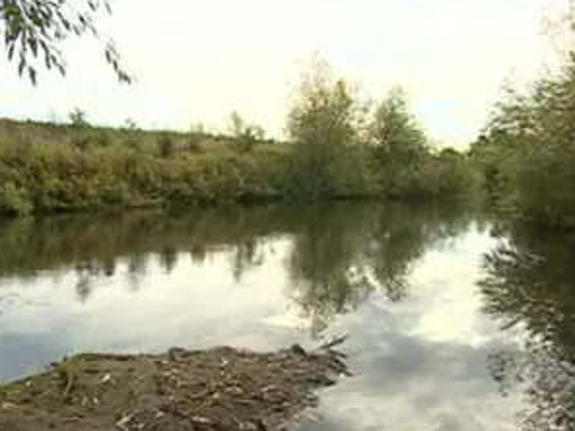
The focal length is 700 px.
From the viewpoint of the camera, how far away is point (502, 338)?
8.82m

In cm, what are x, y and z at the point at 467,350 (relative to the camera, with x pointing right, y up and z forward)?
(209, -157, 815)

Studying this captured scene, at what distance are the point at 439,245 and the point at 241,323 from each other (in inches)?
490

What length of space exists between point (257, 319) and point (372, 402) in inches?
145

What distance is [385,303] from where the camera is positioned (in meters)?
10.9

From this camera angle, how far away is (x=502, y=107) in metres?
25.9

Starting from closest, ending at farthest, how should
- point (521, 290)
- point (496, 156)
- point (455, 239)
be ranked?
1. point (521, 290)
2. point (455, 239)
3. point (496, 156)

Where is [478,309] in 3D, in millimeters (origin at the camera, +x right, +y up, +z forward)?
(2930, -1446, 10763)

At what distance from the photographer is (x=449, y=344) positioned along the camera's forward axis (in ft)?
27.6

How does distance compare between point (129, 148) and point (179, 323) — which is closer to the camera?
point (179, 323)

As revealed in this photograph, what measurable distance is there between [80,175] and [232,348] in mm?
24993

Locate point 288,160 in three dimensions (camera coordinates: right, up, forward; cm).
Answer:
(6, 320, 4088)

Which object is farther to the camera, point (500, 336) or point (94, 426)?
point (500, 336)

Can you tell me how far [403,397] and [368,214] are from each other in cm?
2592

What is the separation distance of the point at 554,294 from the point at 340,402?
741cm

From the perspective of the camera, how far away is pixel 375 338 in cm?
851

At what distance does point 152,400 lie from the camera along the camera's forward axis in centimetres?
523

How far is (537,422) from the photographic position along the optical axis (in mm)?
5718

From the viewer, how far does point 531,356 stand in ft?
25.9

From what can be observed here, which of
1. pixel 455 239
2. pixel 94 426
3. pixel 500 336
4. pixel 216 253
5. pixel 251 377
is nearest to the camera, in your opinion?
pixel 94 426

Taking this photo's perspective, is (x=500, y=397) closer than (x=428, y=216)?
Yes

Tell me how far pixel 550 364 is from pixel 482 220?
83.5 ft

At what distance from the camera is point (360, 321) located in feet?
31.2
